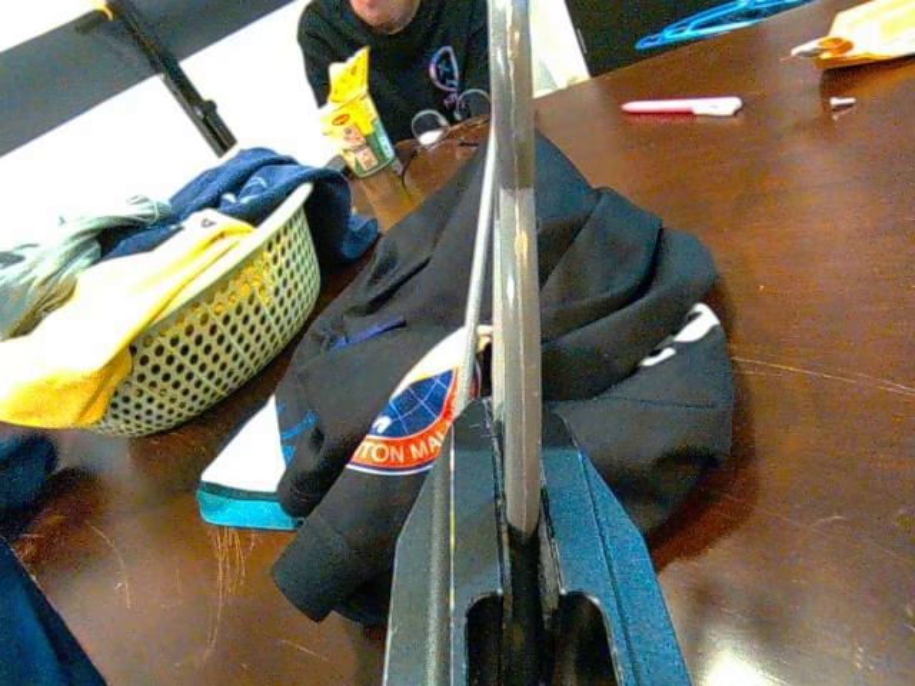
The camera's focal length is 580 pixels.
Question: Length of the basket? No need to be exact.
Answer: 19 cm or so.

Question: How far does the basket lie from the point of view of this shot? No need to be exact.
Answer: About 38 cm.

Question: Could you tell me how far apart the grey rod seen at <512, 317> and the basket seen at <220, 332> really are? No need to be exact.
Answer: It's about 35 cm.

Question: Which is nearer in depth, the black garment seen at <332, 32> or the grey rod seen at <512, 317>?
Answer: That's the grey rod.

